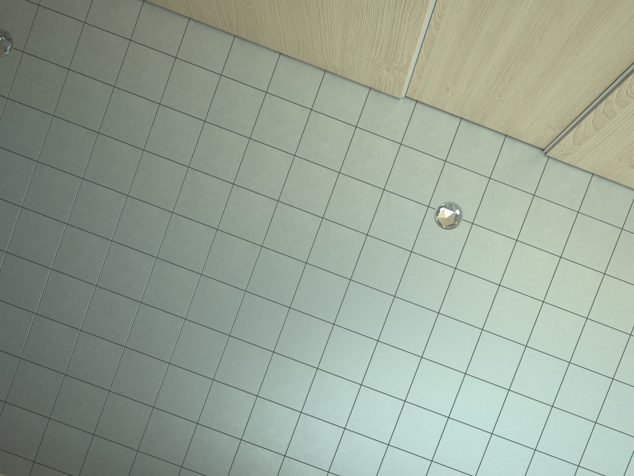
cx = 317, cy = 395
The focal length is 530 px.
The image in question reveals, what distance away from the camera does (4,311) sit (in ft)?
11.8

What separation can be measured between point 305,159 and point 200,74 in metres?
0.90

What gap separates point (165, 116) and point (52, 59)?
0.83 metres

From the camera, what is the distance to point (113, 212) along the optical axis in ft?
11.7

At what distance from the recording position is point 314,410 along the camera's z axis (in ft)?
11.9

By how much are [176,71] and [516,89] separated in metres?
2.19

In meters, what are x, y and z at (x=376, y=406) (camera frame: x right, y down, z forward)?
(0.41, 0.08, 3.64)

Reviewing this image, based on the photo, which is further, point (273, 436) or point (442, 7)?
point (273, 436)

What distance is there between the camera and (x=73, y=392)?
11.9 ft

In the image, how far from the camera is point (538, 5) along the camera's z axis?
2.42m

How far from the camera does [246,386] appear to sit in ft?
11.9

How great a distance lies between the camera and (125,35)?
3514 mm

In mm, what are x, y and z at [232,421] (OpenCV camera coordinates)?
(-584, 176, 3637)

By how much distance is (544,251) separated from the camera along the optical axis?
141 inches

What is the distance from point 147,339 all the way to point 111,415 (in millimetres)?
581

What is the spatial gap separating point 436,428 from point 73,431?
99.0 inches

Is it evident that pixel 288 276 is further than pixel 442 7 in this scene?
Yes

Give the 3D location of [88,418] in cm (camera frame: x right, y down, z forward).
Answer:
(-158, 16, 363)

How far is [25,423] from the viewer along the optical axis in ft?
11.9

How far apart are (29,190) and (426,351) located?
9.55 ft
